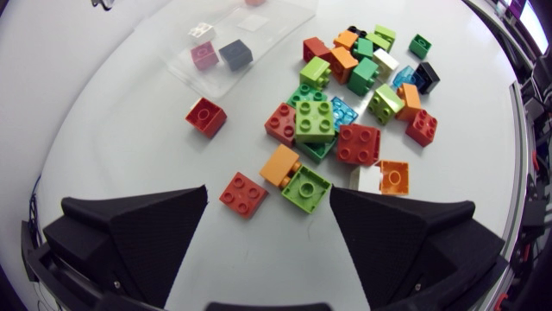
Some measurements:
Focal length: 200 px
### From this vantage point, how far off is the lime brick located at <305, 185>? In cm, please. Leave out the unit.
16.3

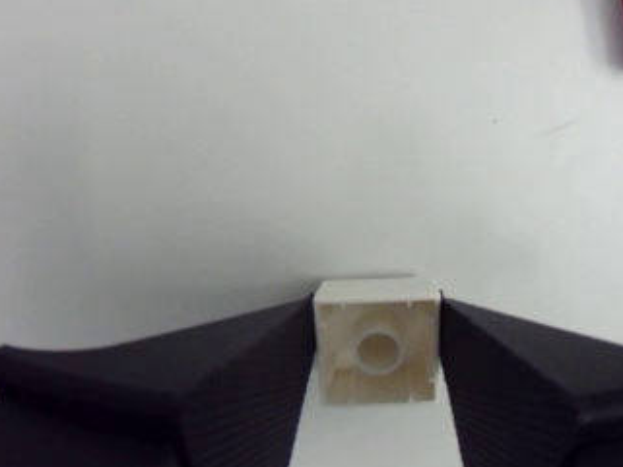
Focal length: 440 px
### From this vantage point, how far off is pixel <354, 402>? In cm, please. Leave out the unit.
10.5

